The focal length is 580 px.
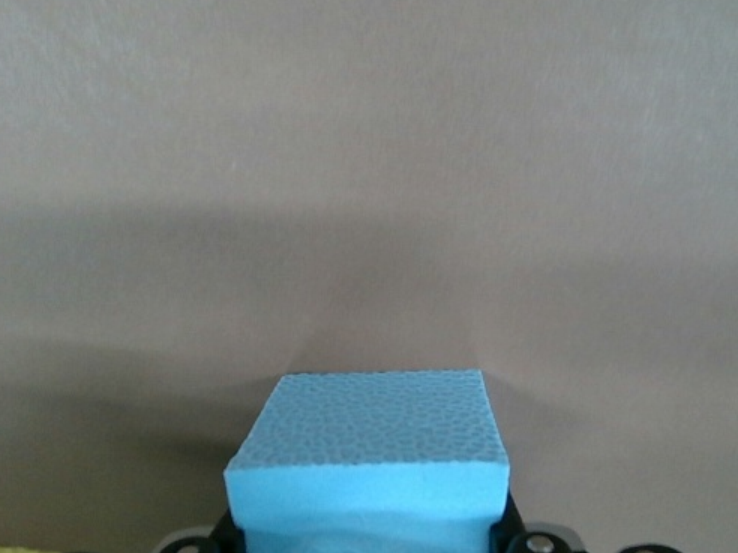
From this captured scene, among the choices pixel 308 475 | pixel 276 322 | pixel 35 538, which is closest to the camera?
pixel 308 475

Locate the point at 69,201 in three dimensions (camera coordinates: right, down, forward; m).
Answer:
(-0.087, -0.022, 0.177)

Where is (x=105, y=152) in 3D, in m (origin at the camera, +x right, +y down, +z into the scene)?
(-0.075, -0.036, 0.173)

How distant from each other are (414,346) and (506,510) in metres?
0.058

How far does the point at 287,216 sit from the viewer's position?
0.170 meters

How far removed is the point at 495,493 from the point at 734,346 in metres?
0.097

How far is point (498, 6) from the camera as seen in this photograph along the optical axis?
0.154 meters

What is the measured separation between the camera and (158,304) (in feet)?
0.588

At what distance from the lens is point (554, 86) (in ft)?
0.513

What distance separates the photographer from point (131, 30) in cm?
16.6

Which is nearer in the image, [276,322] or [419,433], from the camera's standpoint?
[419,433]

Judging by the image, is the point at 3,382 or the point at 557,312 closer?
the point at 557,312

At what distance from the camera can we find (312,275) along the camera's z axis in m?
0.172

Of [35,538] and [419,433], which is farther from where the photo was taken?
[35,538]

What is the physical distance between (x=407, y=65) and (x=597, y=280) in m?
0.082

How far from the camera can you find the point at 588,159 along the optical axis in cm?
15.9

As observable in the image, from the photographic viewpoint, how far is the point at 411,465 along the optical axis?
119 millimetres

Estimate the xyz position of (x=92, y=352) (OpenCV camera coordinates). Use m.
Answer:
(-0.084, 0.024, 0.184)

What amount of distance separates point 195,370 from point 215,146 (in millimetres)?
68

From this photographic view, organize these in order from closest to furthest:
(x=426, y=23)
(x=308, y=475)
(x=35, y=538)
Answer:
1. (x=308, y=475)
2. (x=426, y=23)
3. (x=35, y=538)

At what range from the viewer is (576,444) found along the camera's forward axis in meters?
0.175

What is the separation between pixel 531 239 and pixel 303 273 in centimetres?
6.7

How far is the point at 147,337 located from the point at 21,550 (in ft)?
0.291
